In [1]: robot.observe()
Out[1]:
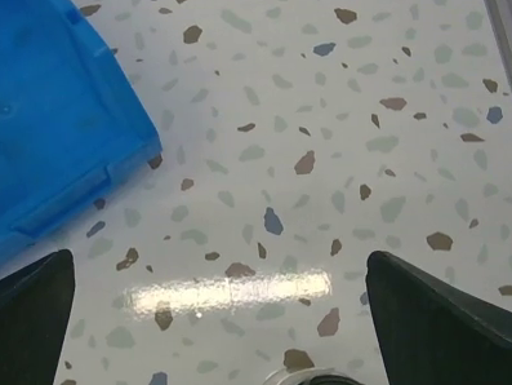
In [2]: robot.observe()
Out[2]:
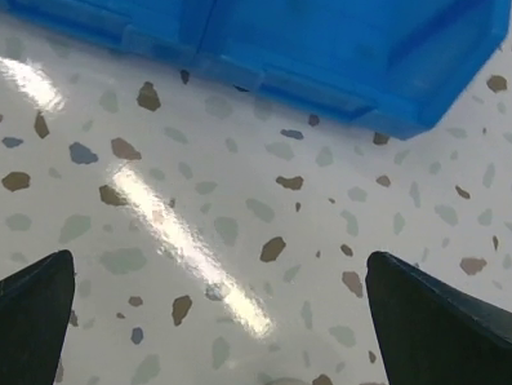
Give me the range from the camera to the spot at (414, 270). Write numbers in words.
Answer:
twelve centimetres
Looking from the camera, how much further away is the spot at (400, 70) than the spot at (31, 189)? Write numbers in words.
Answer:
six centimetres
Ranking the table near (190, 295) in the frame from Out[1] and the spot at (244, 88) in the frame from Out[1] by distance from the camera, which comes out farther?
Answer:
the spot at (244, 88) in the frame from Out[1]
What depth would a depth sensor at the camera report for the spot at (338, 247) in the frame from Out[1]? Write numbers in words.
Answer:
thirty-seven centimetres
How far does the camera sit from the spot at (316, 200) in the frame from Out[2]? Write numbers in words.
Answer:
thirty-five centimetres
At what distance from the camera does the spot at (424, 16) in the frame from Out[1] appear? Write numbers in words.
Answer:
forty-four centimetres
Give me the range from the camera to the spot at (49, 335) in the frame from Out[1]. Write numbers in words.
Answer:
thirteen centimetres
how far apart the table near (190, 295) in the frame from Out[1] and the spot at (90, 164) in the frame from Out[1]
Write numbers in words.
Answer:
eleven centimetres
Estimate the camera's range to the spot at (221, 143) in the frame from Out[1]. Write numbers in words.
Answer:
thirty-nine centimetres
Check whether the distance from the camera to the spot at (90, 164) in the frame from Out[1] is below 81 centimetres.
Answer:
yes
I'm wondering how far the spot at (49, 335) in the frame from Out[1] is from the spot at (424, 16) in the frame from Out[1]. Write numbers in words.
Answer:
forty-two centimetres
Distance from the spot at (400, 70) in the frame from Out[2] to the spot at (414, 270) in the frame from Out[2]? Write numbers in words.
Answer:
twenty-six centimetres
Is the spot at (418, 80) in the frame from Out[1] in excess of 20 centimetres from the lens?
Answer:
yes
